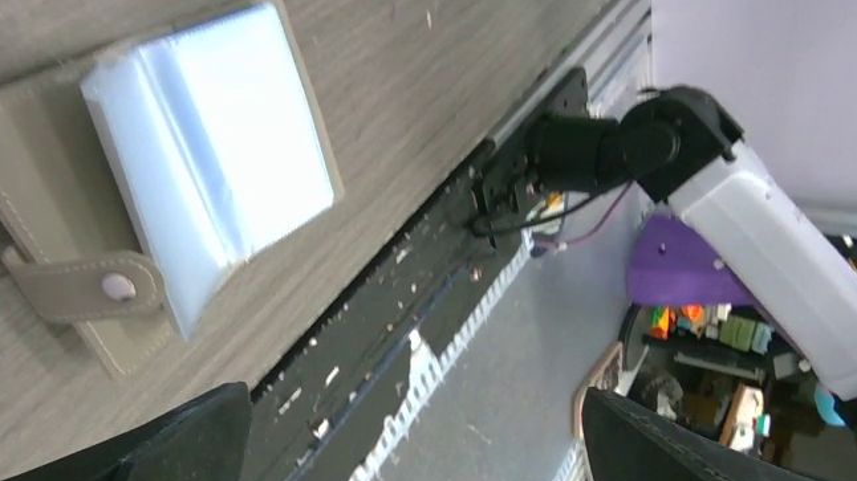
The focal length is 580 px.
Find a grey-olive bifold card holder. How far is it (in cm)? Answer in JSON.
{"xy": [149, 160], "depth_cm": 20.4}
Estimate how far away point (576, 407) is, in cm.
73.3
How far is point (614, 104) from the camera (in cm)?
62.2
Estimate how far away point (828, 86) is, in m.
0.61
